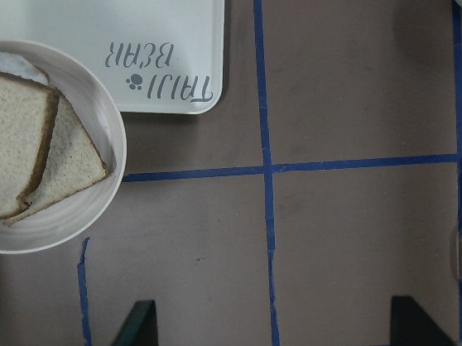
Q: Please say distance from gripper finger tip until the bread seen at (15,106).
A: 0.285 metres
